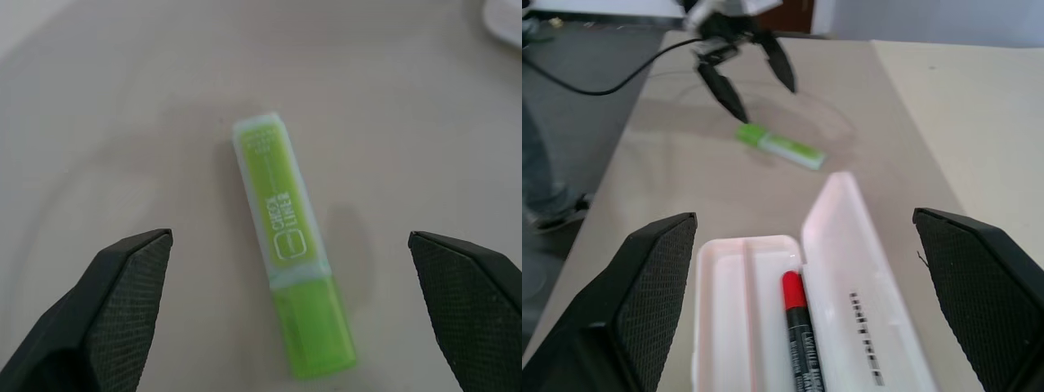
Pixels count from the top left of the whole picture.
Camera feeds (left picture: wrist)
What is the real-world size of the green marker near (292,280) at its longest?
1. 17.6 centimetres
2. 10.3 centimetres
2

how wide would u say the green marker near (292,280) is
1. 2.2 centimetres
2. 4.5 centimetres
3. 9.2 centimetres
1

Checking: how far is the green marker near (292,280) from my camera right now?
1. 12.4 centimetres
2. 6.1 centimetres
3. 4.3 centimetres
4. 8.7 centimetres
1

